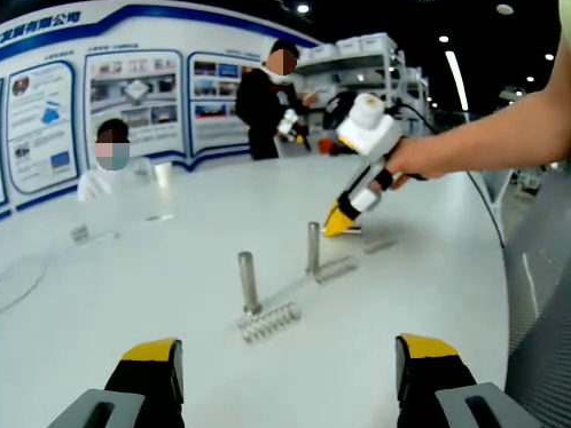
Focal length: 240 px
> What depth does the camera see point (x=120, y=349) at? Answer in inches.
Around 5.8 in.
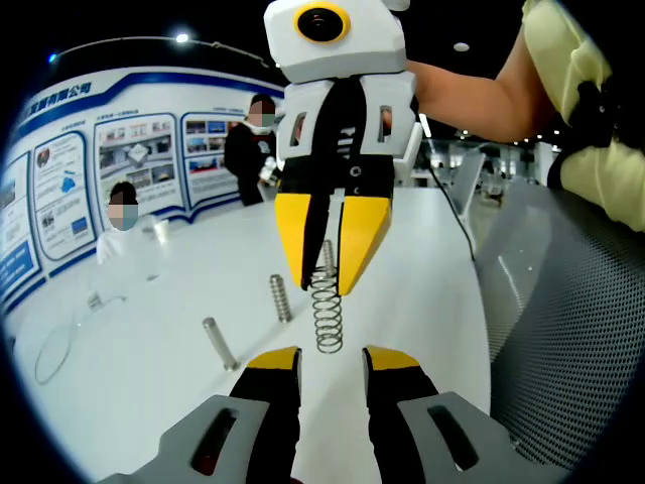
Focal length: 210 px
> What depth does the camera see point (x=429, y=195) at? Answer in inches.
Around 41.7 in.
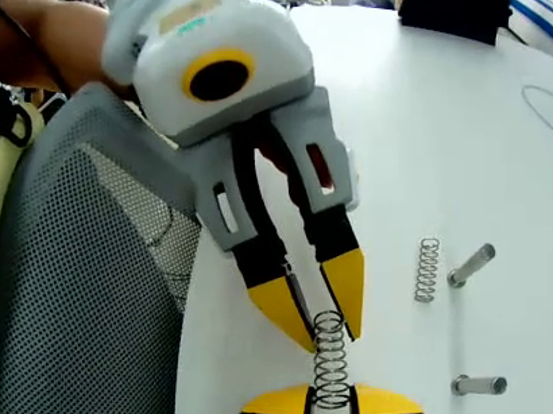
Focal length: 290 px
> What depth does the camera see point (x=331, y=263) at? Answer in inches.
Around 5.1 in.
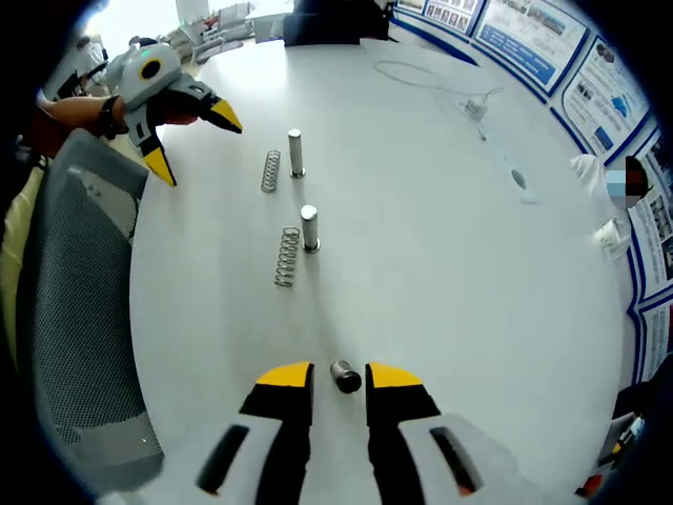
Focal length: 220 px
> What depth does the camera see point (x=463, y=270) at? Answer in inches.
Around 8.3 in.
